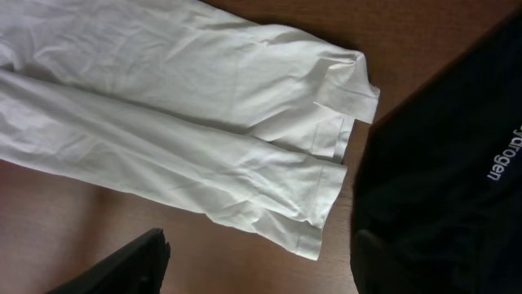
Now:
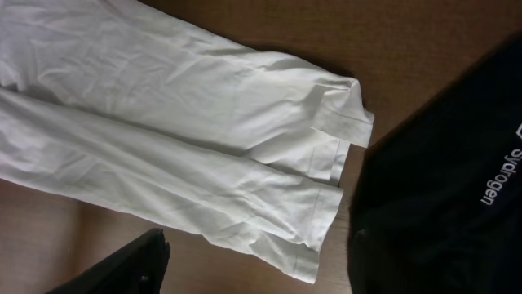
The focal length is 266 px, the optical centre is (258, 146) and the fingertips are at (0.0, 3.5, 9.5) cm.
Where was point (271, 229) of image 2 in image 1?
[274, 207]
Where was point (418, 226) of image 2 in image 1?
[422, 203]
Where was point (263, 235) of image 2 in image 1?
[265, 213]
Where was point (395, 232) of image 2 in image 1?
[399, 209]
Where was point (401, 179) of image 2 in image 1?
[406, 155]
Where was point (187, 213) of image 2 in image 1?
[189, 192]
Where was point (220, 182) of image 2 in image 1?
[222, 160]
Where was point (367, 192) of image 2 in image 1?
[371, 169]
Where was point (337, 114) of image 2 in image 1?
[341, 89]
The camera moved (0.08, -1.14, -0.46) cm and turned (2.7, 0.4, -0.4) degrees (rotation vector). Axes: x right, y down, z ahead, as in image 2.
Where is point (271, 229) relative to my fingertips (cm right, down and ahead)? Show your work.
In image 1: (274, 207)
Lens distortion: small
With the camera's turn undone = (274, 207) rotated by (-2.7, -0.4, 0.4) degrees = (272, 220)
Parallax in y = 220 − 229 = -9 px, too small to triangulate
Depth by eye ≈ 30.1 cm
Right of the camera = (x − centre x) × depth ÷ focal length = (271 − 258) × 30.1 ÷ 266 = 1.5 cm
Down from the camera = (y − centre y) × depth ÷ focal length = (229 − 146) × 30.1 ÷ 266 = 9.4 cm
From the fingertips = (right, down, depth) − fingertips = (1.5, 9.4, 30.1) − (0.0, 3.5, 9.5) = (1.5, 5.9, 20.6) cm
Between the fingers? no
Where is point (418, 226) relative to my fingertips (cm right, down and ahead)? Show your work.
In image 1: (422, 203)
Lens distortion: small
With the camera's turn undone = (422, 203) rotated by (-2.7, -0.4, 0.4) degrees = (421, 217)
Parallax in y = 217 − 226 = -9 px, too small to triangulate
Depth by eye ≈ 27.9 cm
Right of the camera ≈ 16.9 cm
Down from the camera ≈ 8.5 cm
From the fingertips = (right, down, depth) − fingertips = (16.9, 8.5, 27.9) − (0.0, 3.5, 9.5) = (16.9, 5.0, 18.4) cm
Between the fingers? no
